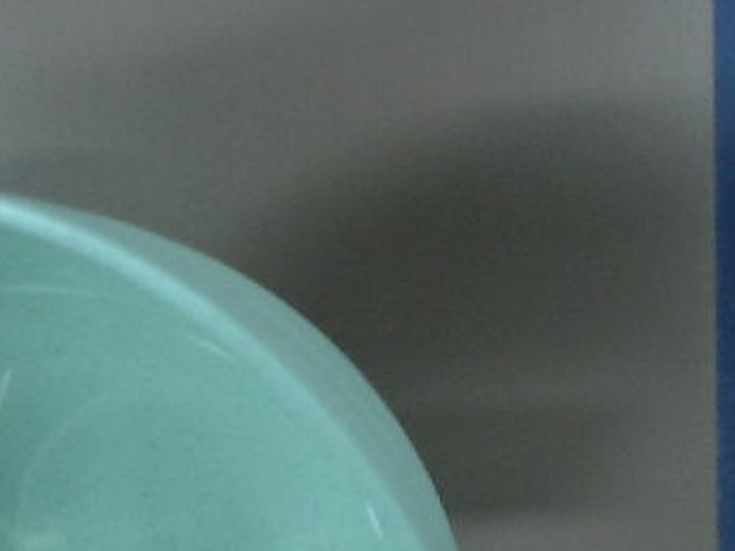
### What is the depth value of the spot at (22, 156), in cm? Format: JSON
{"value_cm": 23.0}

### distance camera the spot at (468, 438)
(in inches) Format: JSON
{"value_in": 9.3}

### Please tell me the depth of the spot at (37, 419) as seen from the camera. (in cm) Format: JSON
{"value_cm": 19.8}

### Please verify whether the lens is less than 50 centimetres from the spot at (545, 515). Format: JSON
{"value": true}

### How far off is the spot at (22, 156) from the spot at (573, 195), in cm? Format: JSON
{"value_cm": 12.7}

